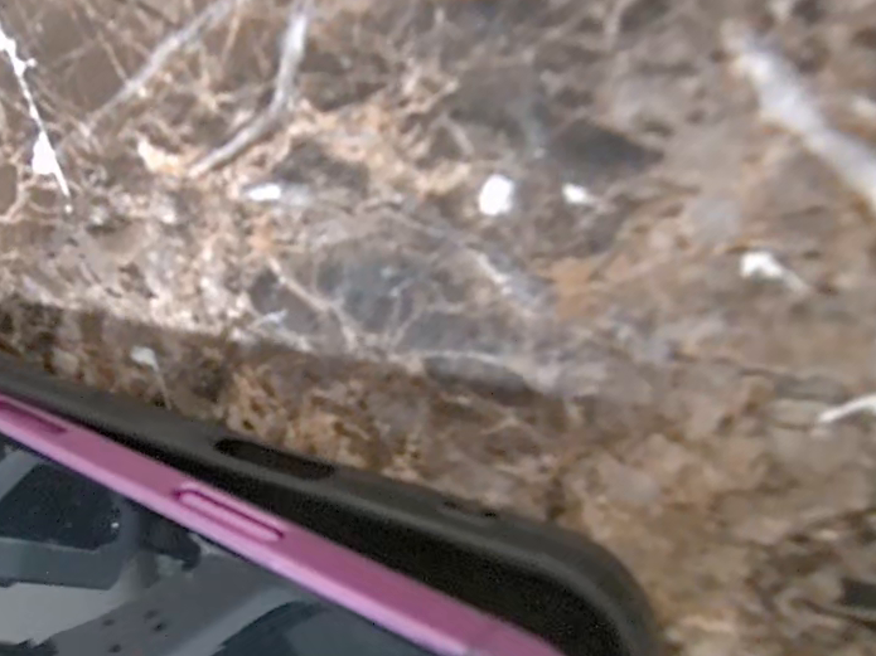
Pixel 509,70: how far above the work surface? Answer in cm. Approx. 0.0 cm.
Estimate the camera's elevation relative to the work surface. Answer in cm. Approx. 9.1 cm.
